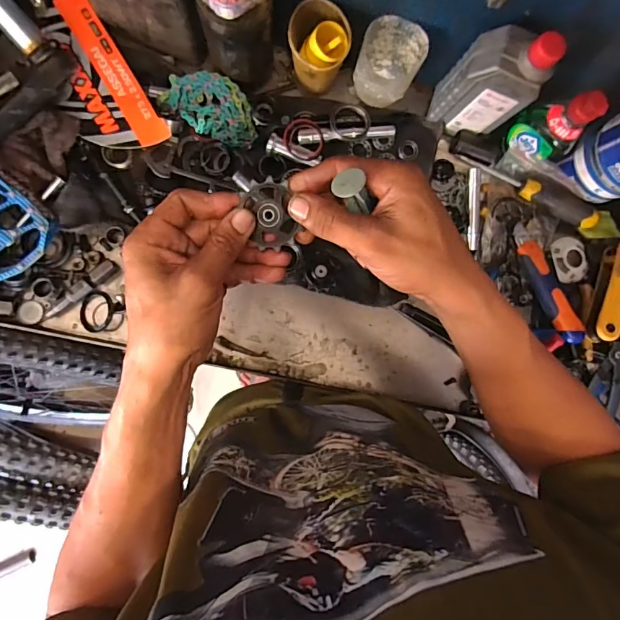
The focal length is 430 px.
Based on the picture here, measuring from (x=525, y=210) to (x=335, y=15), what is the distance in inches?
13.49

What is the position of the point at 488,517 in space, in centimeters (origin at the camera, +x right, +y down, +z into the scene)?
(11.2, 12.9, 27.0)

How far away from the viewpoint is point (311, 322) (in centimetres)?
55.4

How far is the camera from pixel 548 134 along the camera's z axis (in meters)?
0.502

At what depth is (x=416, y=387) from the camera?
0.576 meters

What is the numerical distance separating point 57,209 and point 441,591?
52.1cm

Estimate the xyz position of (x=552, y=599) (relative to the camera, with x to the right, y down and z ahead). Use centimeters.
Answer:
(11.1, 13.2, 19.9)

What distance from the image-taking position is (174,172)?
0.521 m

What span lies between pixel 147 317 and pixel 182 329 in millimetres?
24

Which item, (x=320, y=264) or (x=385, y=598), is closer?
(x=385, y=598)

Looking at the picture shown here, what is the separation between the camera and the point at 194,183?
537 millimetres

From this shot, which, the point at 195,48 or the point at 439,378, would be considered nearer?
the point at 195,48

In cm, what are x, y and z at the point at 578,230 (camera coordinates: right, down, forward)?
(37.3, -11.0, 58.9)

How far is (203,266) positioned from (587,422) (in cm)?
30.6

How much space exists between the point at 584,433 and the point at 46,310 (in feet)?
1.832

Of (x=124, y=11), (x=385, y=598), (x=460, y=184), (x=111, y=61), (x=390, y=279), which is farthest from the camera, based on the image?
(x=460, y=184)

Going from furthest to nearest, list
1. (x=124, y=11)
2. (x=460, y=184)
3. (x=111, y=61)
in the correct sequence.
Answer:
(x=460, y=184) > (x=111, y=61) > (x=124, y=11)

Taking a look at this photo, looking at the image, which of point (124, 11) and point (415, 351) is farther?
point (415, 351)

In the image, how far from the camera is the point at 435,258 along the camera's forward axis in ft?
0.889

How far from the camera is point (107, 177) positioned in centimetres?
52.4

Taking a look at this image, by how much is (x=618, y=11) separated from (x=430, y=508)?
48.9cm

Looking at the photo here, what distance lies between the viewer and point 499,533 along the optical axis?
249 mm

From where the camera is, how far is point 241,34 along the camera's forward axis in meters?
0.429
